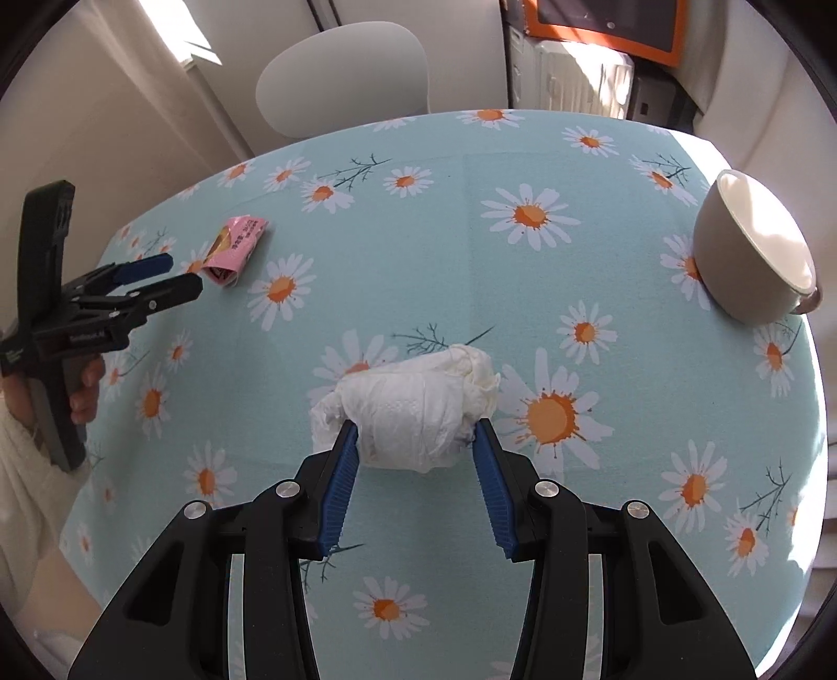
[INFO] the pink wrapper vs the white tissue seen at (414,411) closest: the white tissue
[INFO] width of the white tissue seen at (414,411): 45 millimeters
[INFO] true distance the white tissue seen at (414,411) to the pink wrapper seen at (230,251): 203 millimeters
